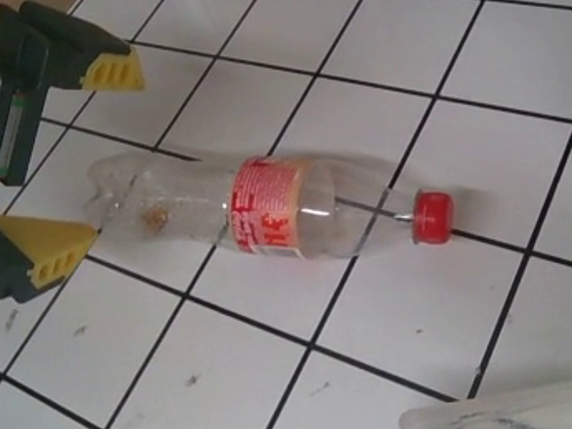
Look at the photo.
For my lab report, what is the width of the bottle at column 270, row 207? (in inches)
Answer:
2.3 in.
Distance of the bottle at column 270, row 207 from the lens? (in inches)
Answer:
15.2 in.
